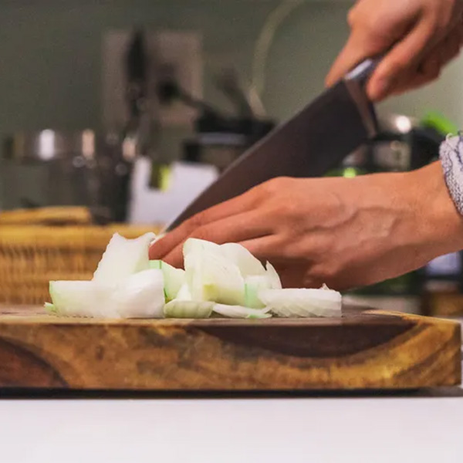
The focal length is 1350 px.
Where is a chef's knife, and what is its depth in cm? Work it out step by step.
Position in the image: (301, 142)
Opposite edges: (165, 230), (378, 60)
Apparent size = √((378 − 165)² + (230 − 60)²) = 273 px
True size ≈ 21.7 cm
Distance = focal length × true size ÷ apparent size = 1350 × 21.7 ÷ 273 = 107.3 cm
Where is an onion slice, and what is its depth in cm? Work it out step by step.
Position in the image: (302, 302)
Opposite edges: (260, 299), (341, 304)
Apparent size = √((341 − 260)² + (304 − 299)²) = 81 px
True size ≈ 4.7 cm
Distance = focal length × true size ÷ apparent size = 1350 × 4.7 ÷ 81 = 78.3 cm
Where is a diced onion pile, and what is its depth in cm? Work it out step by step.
Position in the image: (188, 286)
Opposite edges: (49, 284), (339, 293)
Apparent size = √((339 − 49)² + (293 − 284)²) = 290 px
True size ≈ 16.9 cm
Distance = focal length × true size ÷ apparent size = 1350 × 16.9 ÷ 290 = 78.7 cm
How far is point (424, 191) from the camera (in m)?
0.882
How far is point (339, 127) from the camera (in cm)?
109.6
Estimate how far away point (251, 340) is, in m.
0.743
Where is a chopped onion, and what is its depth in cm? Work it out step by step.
Position in the image: (111, 297)
Opposite edges: (52, 300), (163, 295)
Apparent size = √((163 − 52)² + (300 − 295)²) = 111 px
True size ≈ 6.4 cm
Distance = focal length × true size ÷ apparent size = 1350 × 6.4 ÷ 111 = 77.8 cm
